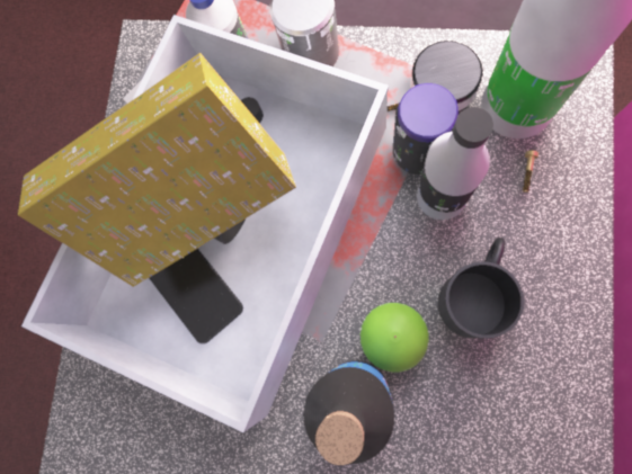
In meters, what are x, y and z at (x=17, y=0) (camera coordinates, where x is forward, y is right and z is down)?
(1.695, -0.927, -0.735)

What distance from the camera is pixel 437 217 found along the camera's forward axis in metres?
0.67

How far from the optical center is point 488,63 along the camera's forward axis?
0.70 metres

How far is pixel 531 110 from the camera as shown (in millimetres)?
601

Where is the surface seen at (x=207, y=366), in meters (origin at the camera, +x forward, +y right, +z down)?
(0.668, -0.130, 0.155)

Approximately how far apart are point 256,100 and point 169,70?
11.1 cm

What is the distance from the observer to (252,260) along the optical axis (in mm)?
686

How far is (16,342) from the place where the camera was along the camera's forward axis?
149.3 centimetres

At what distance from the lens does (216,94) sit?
472 millimetres

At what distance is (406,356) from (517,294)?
13.2cm

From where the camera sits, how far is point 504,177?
2.215 ft

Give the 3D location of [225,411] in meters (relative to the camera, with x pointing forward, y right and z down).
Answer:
(0.558, -0.090, 0.175)

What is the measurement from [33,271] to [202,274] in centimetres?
106.2

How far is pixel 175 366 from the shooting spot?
26.45 inches

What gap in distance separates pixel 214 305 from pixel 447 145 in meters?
0.34

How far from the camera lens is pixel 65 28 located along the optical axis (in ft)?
5.44

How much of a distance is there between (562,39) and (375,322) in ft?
1.06

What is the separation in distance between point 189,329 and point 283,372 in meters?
0.13
